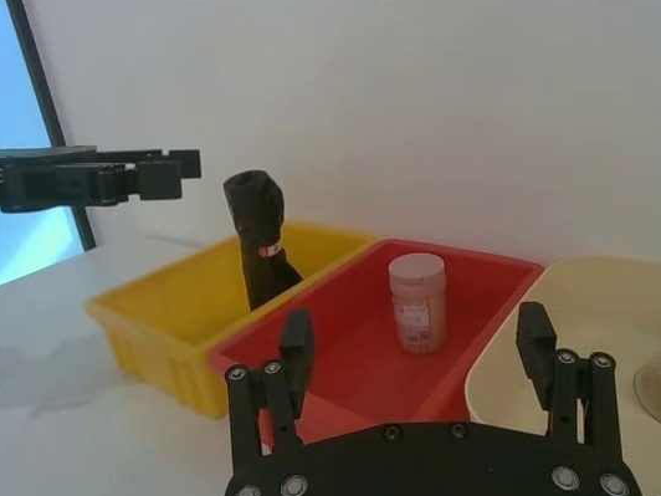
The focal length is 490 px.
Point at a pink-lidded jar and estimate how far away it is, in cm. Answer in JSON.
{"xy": [416, 276], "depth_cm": 41.9}
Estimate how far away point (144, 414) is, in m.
0.41
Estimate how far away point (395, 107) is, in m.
0.51
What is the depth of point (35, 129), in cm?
86.4
